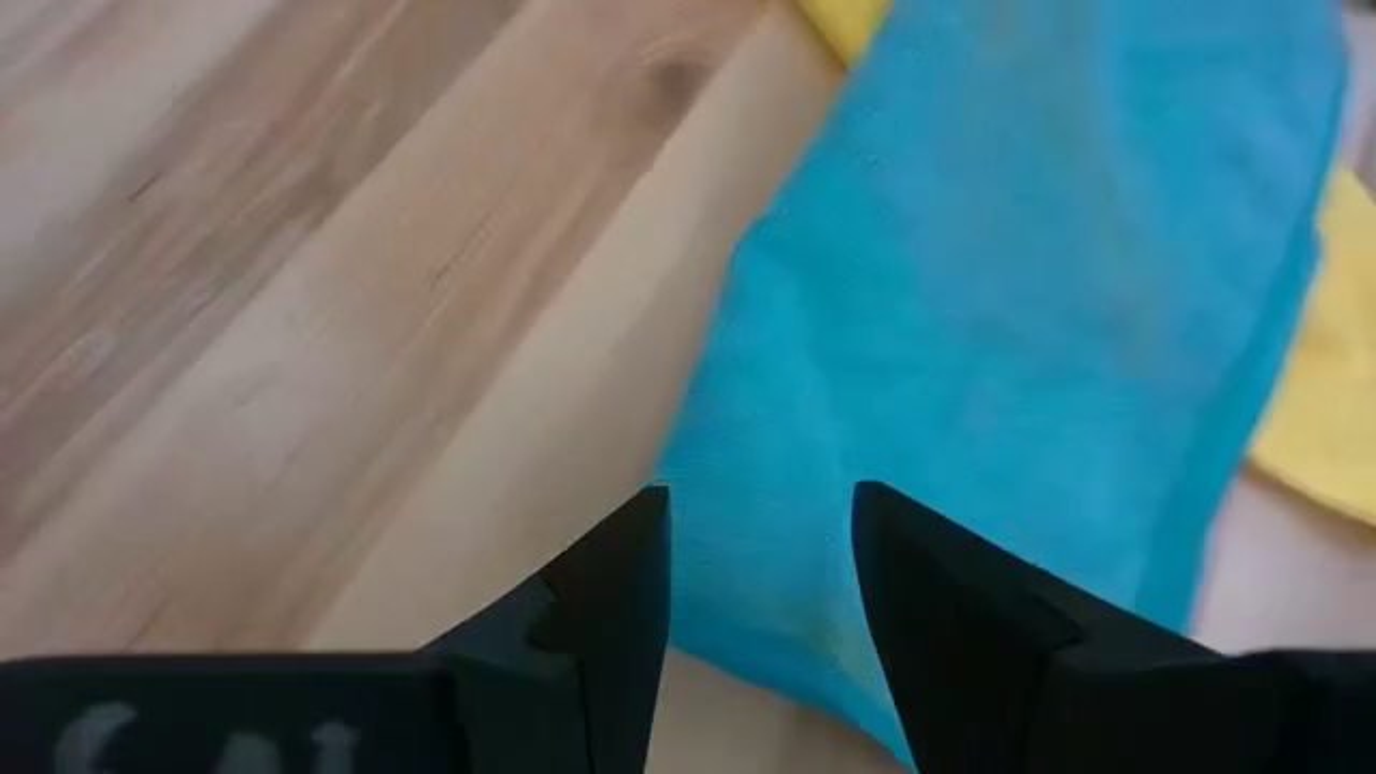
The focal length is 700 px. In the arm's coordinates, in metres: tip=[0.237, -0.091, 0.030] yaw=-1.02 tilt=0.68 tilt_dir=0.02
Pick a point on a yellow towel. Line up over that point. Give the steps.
Yellow towel: pixel (1316, 437)
Spot straight below the gripper: (682, 524)
Gap right in the image: about 0.211 m
Gap up in the image: about 0.028 m
Image right, in the arm's axes = (cos(yaw), sin(yaw)) = (cos(-1.02), sin(-1.02)) = (0.523, -0.852)
Image up, in the arm's axes = (-sin(yaw), cos(yaw)) = (0.852, 0.523)
Move = gap right * image right + gap up * image up = 0.211 * (0.523, -0.852) + 0.028 * (0.852, 0.523) = (0.134, -0.165) m
Goal = tip + move = (0.237, -0.091) + (0.134, -0.165) = (0.371, -0.256) m
Length of the move = sqrt(0.134^2 + (-0.165)^2) = 0.213 m
Already lined up (within 0.02 m)? 0.213 >= 0.02, so no
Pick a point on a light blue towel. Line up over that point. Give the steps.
Light blue towel: pixel (1024, 265)
Spot straight below the gripper: (682, 524)
Gap right in the image: about 0.091 m
Gap up in the image: about 0.066 m
Image right, in the arm's axes = (cos(yaw), sin(yaw)) = (cos(-1.02), sin(-1.02)) = (0.523, -0.852)
Image up, in the arm's axes = (-sin(yaw), cos(yaw)) = (0.852, 0.523)
Move = gap right * image right + gap up * image up = 0.091 * (0.523, -0.852) + 0.066 * (0.852, 0.523) = (0.104, -0.043) m
Goal = tip + move = (0.237, -0.091) + (0.104, -0.043) = (0.341, -0.134) m
Length of the move = sqrt(0.104^2 + (-0.043)^2) = 0.113 m
Already lined up (within 0.02 m)? 0.113 >= 0.02, so no
